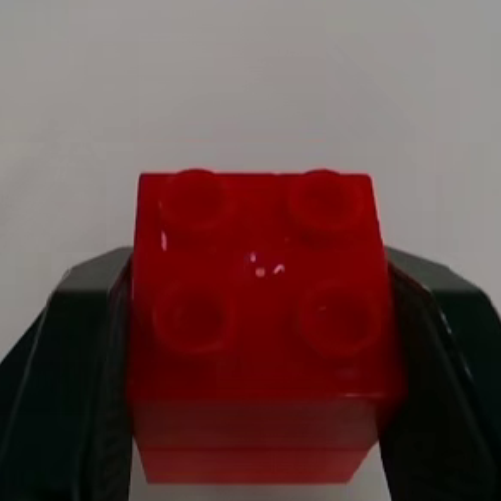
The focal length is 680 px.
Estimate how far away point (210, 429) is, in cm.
8.2
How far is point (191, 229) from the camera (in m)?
0.083
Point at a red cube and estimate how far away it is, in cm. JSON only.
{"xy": [261, 319], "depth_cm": 7.8}
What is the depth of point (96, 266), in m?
0.084
